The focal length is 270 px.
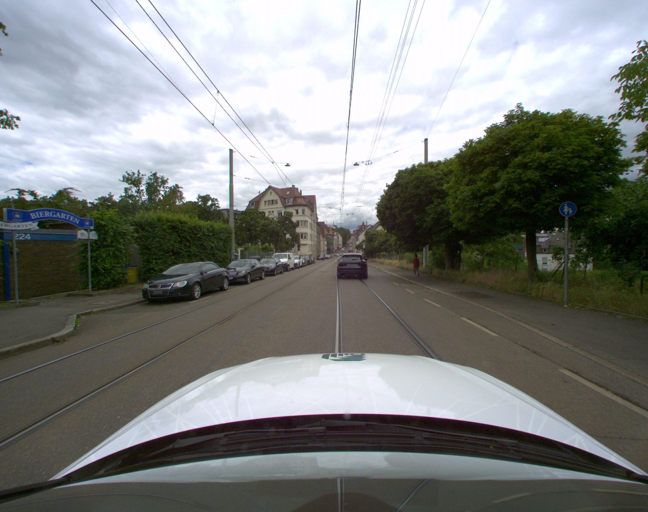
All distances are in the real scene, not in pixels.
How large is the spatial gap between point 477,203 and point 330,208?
14706 mm

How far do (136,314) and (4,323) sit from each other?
8.05 ft

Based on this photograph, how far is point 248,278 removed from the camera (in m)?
15.6

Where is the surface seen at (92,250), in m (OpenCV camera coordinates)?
(-9.10, -0.23, 11.17)

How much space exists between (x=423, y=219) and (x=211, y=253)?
14.5 m

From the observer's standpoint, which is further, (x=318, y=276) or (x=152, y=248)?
(x=318, y=276)

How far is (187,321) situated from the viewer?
651cm

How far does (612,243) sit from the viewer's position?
519 inches

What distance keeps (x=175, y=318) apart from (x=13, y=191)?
73.4ft

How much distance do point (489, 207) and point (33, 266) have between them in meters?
17.2

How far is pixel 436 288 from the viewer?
11995 mm

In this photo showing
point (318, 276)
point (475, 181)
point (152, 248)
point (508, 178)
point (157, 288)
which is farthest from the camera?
point (318, 276)

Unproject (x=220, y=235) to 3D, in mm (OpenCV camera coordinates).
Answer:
(-7839, -1583, 21019)

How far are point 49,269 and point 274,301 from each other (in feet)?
33.6

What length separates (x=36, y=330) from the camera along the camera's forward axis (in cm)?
595

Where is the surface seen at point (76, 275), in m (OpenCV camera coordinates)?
(-11.23, 0.85, 12.93)

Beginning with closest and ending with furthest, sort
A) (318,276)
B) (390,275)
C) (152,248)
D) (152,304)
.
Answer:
(152,304) → (152,248) → (318,276) → (390,275)

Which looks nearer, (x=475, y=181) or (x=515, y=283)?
(x=475, y=181)

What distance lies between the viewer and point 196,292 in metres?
10.3

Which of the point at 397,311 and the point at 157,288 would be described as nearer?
the point at 397,311

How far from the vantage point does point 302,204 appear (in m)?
71.7

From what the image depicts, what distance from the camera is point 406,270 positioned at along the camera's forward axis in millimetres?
25705

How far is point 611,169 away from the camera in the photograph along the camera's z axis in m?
6.91
